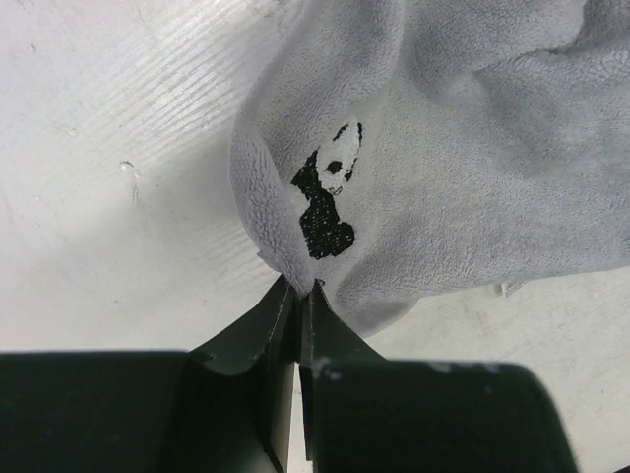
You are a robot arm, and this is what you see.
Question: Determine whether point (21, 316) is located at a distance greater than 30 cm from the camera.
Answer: no

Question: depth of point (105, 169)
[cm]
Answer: 17.3 cm

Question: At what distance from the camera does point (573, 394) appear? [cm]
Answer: 26.9 cm

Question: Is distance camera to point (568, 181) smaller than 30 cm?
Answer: yes

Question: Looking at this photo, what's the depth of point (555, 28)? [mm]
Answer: 161 mm

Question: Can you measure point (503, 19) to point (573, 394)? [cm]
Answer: 25.1 cm

